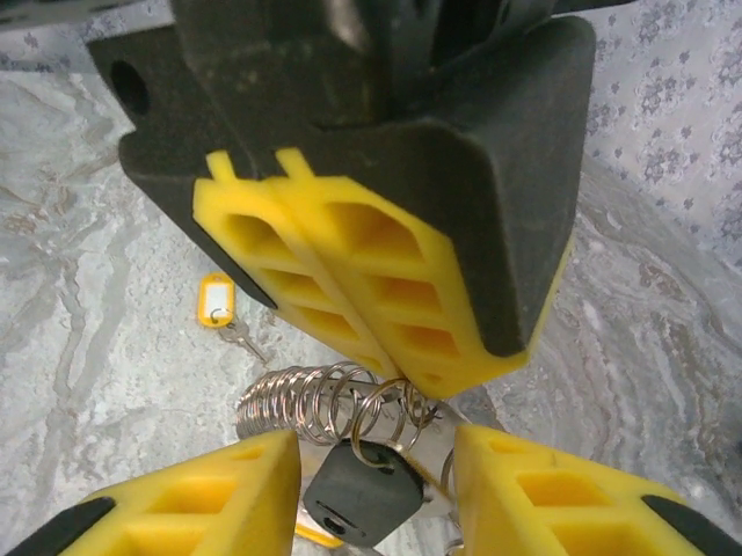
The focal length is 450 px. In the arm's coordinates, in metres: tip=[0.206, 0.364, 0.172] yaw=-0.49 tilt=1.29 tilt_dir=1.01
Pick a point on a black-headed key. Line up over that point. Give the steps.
Black-headed key: at (362, 494)
Going straight down, the gripper lands at: (377, 449)
Error right in the image ≈ 0.001 m
Error up in the image ≈ -0.003 m
Image right, in the arm's axes = (cos(yaw), sin(yaw)) = (cos(-0.49), sin(-0.49)) = (0.882, -0.471)
Image up, in the arm's axes = (-sin(yaw), cos(yaw)) = (0.471, 0.882)
Move = error right × image right + error up × image up = 0.001 × (0.882, -0.471) + (-0.003) × (0.471, 0.882) = (-0.001, -0.003) m
Goal = tip + move = (0.206, 0.364) + (-0.001, -0.003) = (0.205, 0.361) m
Distance to move = √((-0.001)² + (-0.003)²) = 0.003 m
Lined up to begin with (within 0.02 m)? 0.003 < 0.02, so yes
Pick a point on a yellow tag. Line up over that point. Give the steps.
Yellow tag: at (216, 304)
Going straight down, the gripper lands at: (377, 449)
Error right in the image ≈ -0.071 m
Error up in the image ≈ 0.164 m
Image right, in the arm's axes = (cos(yaw), sin(yaw)) = (cos(-0.49), sin(-0.49)) = (0.882, -0.471)
Image up, in the arm's axes = (-sin(yaw), cos(yaw)) = (0.471, 0.882)
Move = error right × image right + error up × image up = -0.071 × (0.882, -0.471) + 0.164 × (0.471, 0.882) = (0.015, 0.178) m
Goal = tip + move = (0.206, 0.364) + (0.015, 0.178) = (0.221, 0.542) m
Distance to move = √(0.015² + 0.178²) = 0.179 m
Lined up to begin with (within 0.02 m)? 0.179 ≥ 0.02, so no
